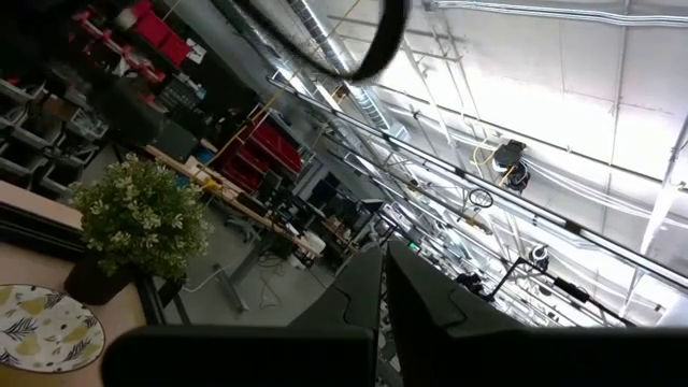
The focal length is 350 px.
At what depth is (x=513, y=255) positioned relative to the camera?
4.67 metres

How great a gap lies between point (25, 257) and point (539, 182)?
176.60 inches

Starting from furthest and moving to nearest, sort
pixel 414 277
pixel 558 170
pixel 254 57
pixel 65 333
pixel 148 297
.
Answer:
pixel 254 57, pixel 558 170, pixel 148 297, pixel 65 333, pixel 414 277

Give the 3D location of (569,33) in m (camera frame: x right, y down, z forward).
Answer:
(1.562, -1.125, 2.373)

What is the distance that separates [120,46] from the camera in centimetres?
173.4

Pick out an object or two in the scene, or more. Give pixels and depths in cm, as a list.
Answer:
- small green plant [141,219]: 43.8 cm

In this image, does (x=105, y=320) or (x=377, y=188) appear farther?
(x=377, y=188)

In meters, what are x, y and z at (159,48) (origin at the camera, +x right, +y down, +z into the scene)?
(-1.010, -0.797, 1.859)

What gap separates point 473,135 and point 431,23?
62.75 inches

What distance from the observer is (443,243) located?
497.6 cm

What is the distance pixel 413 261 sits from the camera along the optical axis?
0.281 feet

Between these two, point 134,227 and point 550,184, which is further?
point 550,184

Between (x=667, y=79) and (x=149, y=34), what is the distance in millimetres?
3152

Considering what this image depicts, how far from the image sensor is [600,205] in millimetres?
3669

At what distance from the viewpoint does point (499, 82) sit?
10.542ft

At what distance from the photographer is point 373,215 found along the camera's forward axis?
16.221 ft

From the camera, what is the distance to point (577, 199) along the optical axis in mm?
3822

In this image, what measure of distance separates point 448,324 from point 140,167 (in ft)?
1.75
